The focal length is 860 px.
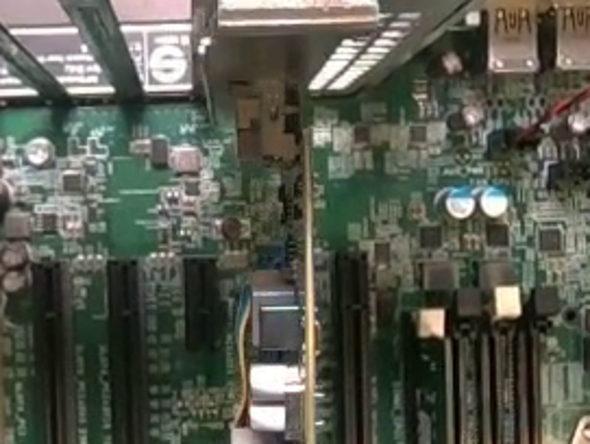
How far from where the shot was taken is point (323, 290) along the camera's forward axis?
23.9 cm

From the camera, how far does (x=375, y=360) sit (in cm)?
24.2

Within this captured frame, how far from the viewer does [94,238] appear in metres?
0.233

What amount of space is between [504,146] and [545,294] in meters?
0.041

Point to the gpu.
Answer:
(268, 351)

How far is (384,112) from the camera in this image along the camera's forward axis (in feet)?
0.797

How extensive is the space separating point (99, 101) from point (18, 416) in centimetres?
9.0

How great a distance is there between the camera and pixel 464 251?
9.64 inches

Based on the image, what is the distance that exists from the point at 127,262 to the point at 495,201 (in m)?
0.100

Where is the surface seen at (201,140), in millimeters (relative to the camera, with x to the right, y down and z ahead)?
(-26, -23, 237)

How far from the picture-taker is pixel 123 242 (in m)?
0.234

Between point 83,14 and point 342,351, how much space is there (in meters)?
0.130

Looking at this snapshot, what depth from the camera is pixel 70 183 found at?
232 millimetres

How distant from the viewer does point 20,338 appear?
22.9 centimetres

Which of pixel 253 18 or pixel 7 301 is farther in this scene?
pixel 7 301

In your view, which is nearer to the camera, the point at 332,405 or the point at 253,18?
the point at 253,18

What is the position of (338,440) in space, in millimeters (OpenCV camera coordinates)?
(12, 61, 240)

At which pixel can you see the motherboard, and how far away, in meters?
(160, 196), 0.235 meters

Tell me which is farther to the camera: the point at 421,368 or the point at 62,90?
the point at 421,368
